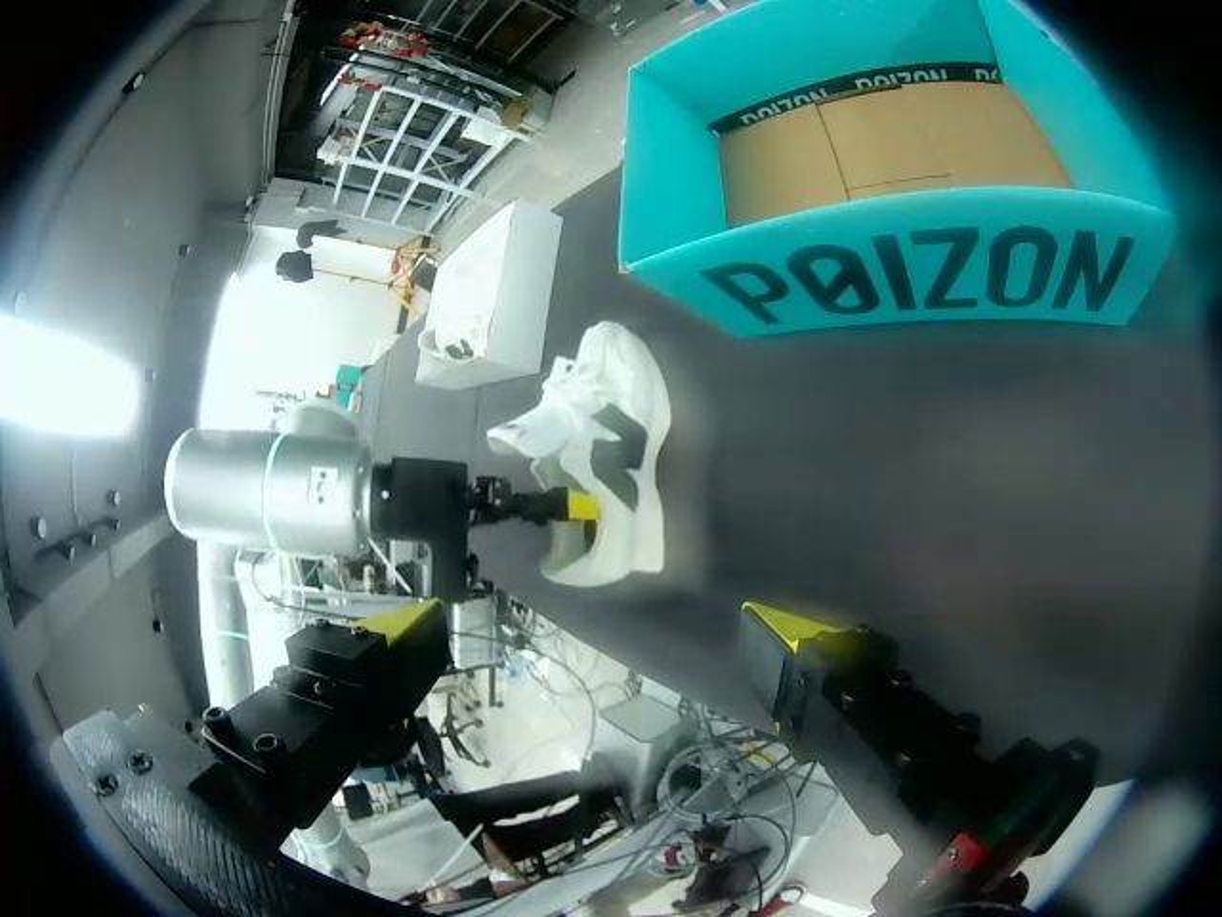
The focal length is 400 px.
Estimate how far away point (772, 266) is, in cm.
21.5
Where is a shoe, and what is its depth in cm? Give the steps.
Position in the image: (596, 430)
Endpoints: (556, 362), (643, 572)
Apparent size = √((643 - 556)² + (572 - 362)²) = 227 px
True size ≈ 24.0 cm
Depth = focal length × true size / apparent size = 400 × 24.0 / 227 = 42.3 cm
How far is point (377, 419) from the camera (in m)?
1.729
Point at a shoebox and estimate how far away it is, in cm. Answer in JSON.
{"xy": [760, 180], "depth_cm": 32.1}
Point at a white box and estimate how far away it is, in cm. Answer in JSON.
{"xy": [510, 329], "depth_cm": 57.2}
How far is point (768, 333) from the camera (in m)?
0.331
